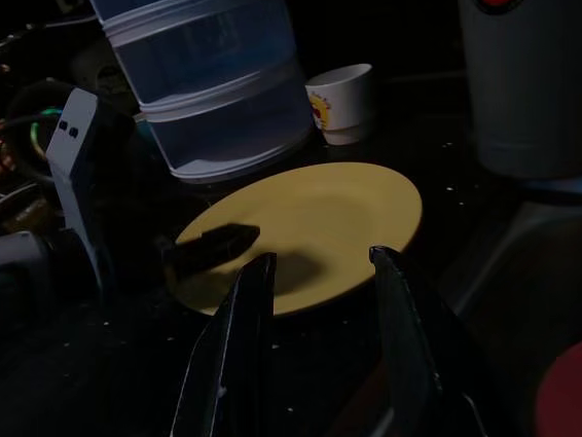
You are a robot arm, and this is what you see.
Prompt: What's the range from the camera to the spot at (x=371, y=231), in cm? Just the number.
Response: 32.0

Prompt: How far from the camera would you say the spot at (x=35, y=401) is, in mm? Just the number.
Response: 274

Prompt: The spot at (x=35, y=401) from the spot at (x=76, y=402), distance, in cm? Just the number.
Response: 3.5

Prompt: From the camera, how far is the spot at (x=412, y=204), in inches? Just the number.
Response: 12.4

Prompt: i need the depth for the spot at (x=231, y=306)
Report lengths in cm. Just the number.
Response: 8.2

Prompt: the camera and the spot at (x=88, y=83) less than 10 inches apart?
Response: No.

